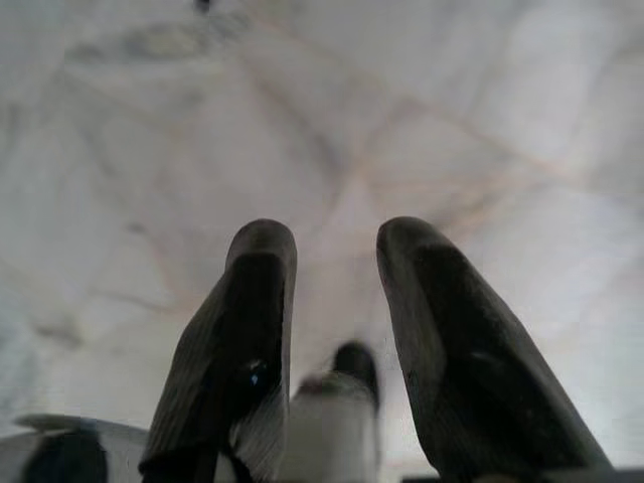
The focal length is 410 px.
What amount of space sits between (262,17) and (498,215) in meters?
0.56

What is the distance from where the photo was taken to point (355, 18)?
754 millimetres

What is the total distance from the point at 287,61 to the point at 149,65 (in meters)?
0.27

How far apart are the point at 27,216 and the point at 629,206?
1.03 meters

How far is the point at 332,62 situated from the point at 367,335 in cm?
48.7

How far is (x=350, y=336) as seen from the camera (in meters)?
0.61

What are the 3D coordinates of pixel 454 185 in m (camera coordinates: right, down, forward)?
(0.206, -0.072, 0.617)

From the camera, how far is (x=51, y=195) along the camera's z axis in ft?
2.58

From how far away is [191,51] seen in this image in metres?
0.77

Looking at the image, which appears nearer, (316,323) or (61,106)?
(316,323)

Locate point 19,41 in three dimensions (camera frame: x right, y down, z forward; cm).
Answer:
(-61.6, -39.2, 83.5)

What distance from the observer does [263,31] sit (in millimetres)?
762

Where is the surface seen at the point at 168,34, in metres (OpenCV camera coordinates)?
(-0.291, -0.383, 0.781)

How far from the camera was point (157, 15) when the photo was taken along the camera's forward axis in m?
0.79

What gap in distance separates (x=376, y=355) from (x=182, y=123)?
0.54 meters

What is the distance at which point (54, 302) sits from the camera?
760 millimetres

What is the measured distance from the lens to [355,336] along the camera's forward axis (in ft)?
2.00

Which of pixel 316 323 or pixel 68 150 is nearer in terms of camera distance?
pixel 316 323

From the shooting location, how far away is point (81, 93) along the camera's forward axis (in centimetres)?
79.7

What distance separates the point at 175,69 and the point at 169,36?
0.228 feet
